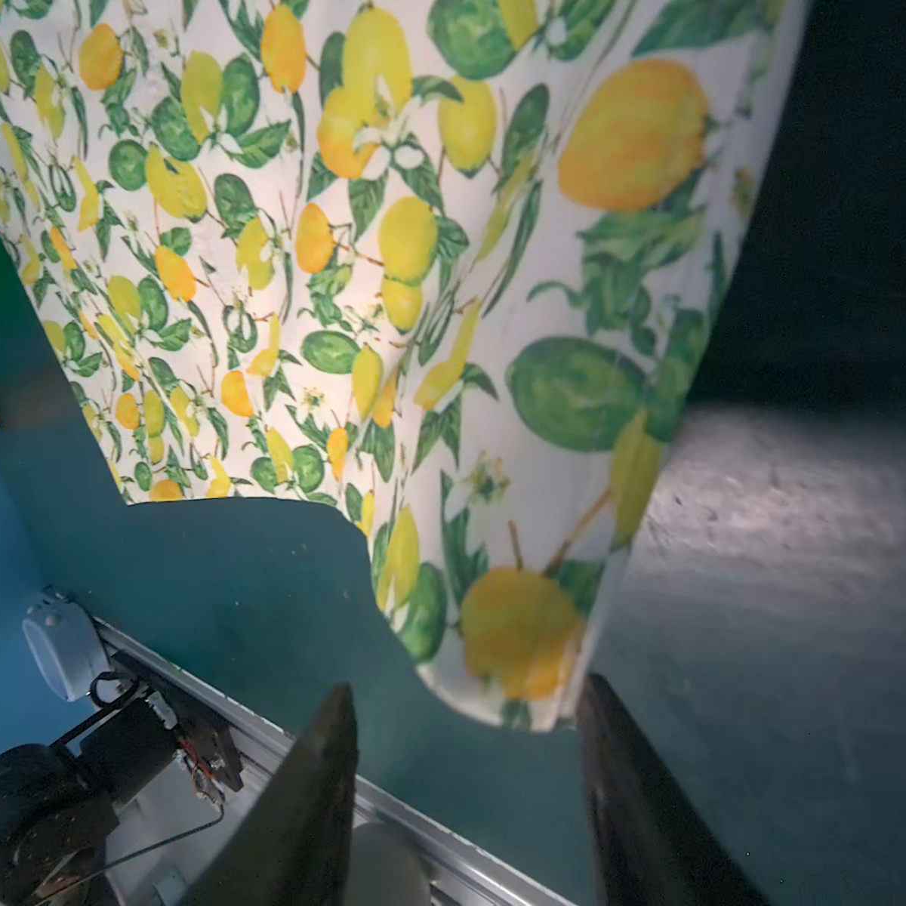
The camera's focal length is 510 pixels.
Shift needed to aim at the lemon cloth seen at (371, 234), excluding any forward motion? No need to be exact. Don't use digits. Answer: Left three centimetres, up seven centimetres
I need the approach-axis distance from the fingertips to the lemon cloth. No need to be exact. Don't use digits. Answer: Ten centimetres
